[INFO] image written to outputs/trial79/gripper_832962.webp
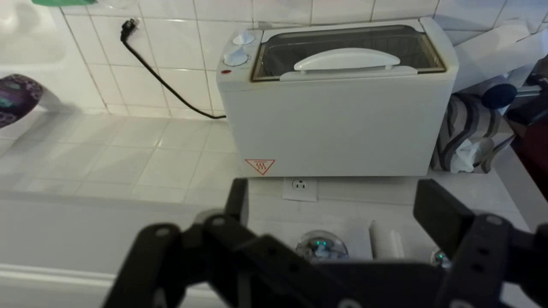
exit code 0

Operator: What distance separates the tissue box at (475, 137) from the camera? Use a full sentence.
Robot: The camera sees the tissue box at (475, 137) at a depth of 61 centimetres.
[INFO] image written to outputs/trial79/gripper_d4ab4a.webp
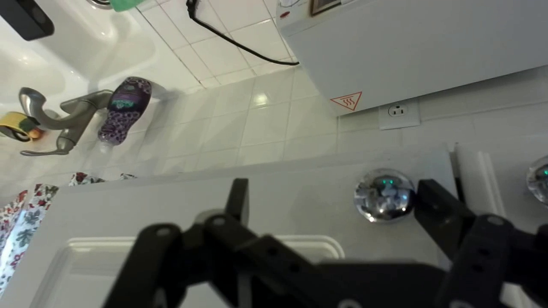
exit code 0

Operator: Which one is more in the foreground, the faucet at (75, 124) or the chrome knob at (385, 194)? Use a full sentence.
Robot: When the faucet at (75, 124) and the chrome knob at (385, 194) are compared by distance to the camera, the closer is the chrome knob.
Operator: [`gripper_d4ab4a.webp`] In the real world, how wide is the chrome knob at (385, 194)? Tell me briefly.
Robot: The width of the chrome knob at (385, 194) is 3 centimetres.
